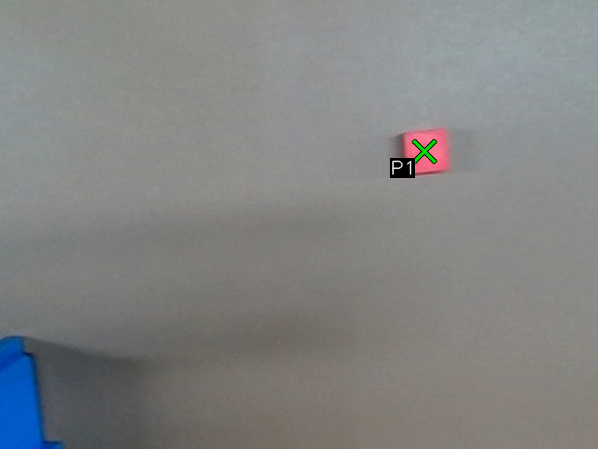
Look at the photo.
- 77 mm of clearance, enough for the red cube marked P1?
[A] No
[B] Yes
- B
